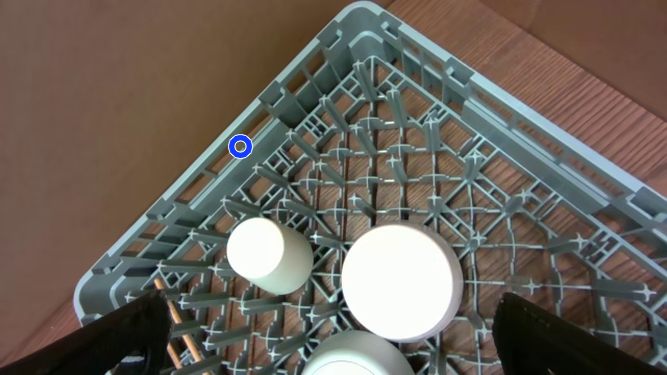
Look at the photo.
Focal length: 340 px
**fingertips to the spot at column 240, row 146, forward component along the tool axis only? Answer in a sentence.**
That'd be 12.7 inches.

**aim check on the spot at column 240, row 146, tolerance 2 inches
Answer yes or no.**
No.

